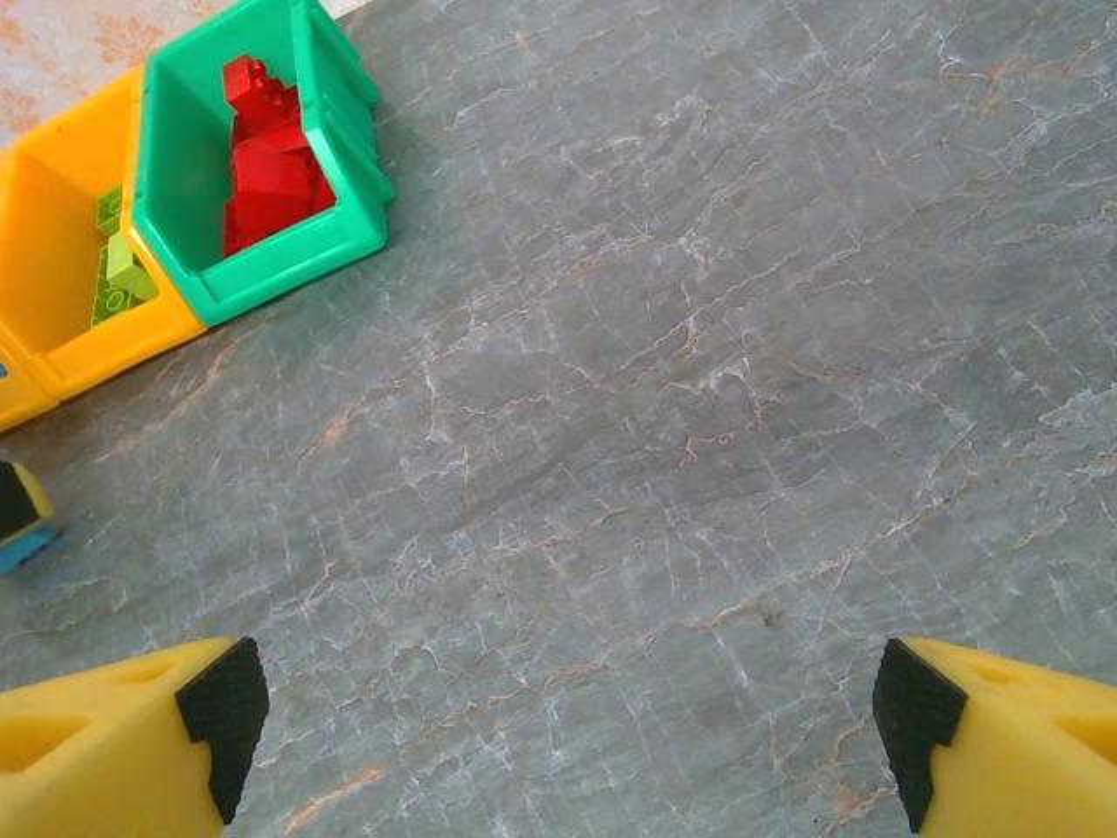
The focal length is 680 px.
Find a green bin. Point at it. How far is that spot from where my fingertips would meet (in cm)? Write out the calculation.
Where the fingertips would meet: at (568, 670), depth ≈ 9.3 cm
Green bin: at (184, 173), depth ≈ 40.5 cm
Forward = object depth − fingertip depth = 40.5 − 9.3 = 31.2 cm
Right of the fingertips ≈ -22.9 cm
Down from the fingertips ≈ -17.9 cm
Total distance = √(forward² + right² + down²) = √(31.2² + (-22.9)² + (-17.9)²) = 42.6 cm
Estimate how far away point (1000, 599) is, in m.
0.231
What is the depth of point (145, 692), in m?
0.073
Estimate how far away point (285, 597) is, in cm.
34.0
